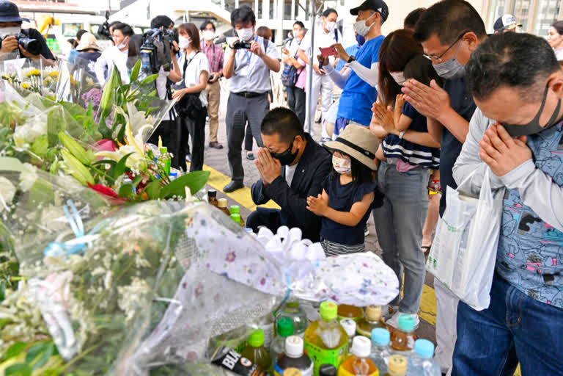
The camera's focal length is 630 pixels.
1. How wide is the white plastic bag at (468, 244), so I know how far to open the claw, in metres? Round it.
0.2 m
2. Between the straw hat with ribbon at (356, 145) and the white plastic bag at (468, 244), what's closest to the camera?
the white plastic bag
